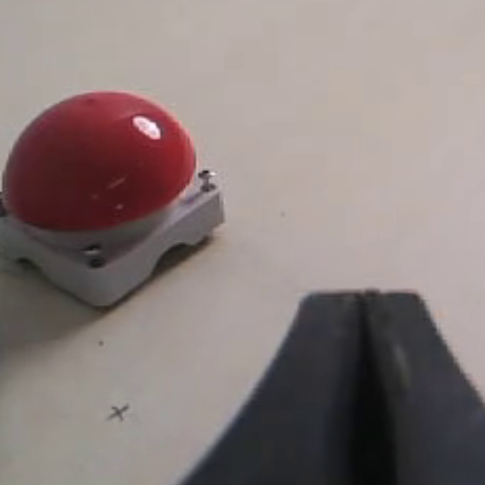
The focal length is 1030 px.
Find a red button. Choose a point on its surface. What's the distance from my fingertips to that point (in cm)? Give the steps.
Where the fingertips would meet: at (373, 367), depth ≈ 12.0 cm
Red button: at (102, 159), depth ≈ 48.0 cm
Ahead = object depth - fingertip depth = 48.0 - 12.0 = 36.0 cm
Right of the fingertips ≈ -12.0 cm
Down from the fingertips ≈ 0.0 cm
Total distance = sqrt(ahead^2 + right^2 + down^2) = sqrt(36.0^2 + (-12.0)^2 + 0.0^2) = 37.9 cm
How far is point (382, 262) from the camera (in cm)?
51.0
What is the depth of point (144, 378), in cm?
44.0
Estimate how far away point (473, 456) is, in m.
0.082
